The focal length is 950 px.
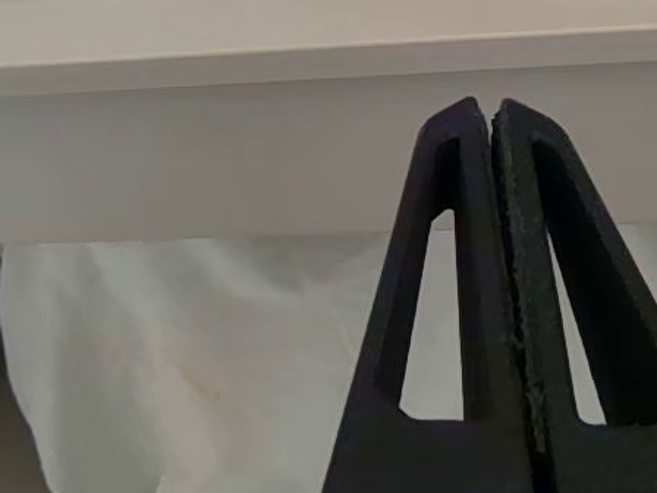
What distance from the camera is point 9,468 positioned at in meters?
0.849

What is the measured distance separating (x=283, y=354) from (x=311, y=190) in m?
0.246

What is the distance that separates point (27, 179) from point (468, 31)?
20.1 cm

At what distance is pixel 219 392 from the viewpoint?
0.658 metres

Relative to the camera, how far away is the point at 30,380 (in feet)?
2.202

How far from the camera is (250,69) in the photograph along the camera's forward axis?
355mm

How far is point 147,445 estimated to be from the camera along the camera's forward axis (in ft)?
2.307

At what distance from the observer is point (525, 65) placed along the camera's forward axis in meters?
0.338

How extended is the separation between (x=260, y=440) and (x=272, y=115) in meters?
0.354

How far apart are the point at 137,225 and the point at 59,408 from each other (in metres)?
0.295

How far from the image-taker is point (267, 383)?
0.645 m

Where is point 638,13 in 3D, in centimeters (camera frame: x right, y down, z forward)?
(11.1, -8.3, 32.9)

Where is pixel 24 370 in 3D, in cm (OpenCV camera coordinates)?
(-20.2, 8.1, 66.6)

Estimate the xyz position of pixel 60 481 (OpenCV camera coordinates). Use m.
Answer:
(-0.193, 0.169, 0.726)

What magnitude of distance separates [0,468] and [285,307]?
38.1cm

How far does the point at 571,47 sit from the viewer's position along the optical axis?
0.331 metres

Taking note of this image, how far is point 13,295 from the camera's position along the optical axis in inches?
24.83
